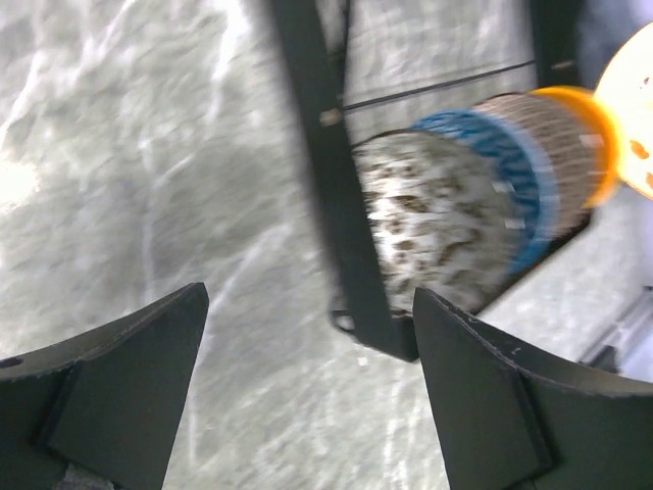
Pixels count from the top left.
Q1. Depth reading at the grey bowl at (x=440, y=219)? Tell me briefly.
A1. Estimated at 10.7 inches.

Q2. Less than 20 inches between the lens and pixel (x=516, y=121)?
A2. yes

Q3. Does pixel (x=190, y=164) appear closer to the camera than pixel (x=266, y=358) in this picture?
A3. yes

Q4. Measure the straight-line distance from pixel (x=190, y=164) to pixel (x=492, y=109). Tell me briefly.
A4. Roughly 7.5 inches in a straight line.

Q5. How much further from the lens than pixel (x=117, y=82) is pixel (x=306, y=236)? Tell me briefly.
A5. Pixel (x=306, y=236) is 2.9 inches farther back.

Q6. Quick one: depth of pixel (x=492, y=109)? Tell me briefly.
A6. 10.0 inches or so.

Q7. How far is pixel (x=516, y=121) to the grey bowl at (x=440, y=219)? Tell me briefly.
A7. I'd say 3.0 inches.

